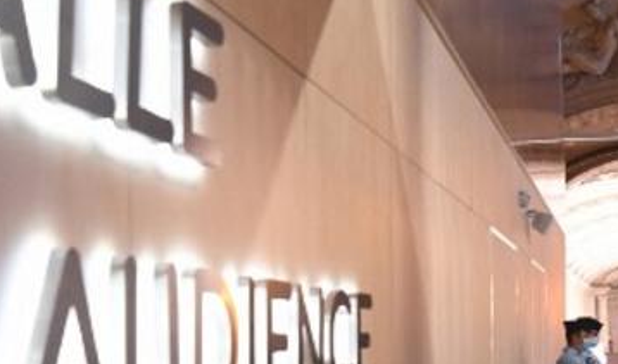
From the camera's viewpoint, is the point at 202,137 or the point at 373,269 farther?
the point at 373,269

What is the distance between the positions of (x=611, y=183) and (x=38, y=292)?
104 feet

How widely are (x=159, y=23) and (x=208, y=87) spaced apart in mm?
297

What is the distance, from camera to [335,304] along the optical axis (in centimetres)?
404

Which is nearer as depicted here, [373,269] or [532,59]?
[373,269]

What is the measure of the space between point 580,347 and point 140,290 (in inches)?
324

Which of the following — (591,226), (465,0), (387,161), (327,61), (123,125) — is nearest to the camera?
(123,125)

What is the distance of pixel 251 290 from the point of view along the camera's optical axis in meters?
3.18

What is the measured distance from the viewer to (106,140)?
2.41m

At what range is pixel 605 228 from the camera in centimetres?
4119

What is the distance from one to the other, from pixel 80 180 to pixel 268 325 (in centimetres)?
107

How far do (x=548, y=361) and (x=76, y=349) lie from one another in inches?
533

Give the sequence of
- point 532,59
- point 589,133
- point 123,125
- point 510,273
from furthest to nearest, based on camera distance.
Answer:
point 589,133, point 532,59, point 510,273, point 123,125

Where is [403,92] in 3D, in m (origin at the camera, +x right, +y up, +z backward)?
(0.37, 0.35, -5.63)

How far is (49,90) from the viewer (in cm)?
216

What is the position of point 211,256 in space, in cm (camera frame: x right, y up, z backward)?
(-20, -15, -296)

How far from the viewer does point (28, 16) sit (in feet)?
6.90

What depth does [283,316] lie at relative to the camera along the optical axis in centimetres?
347

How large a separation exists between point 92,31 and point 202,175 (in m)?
0.66

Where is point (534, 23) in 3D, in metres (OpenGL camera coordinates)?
(2.12, 1.49, -13.59)

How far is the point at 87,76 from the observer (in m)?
2.33

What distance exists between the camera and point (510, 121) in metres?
11.6

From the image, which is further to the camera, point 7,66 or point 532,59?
point 532,59
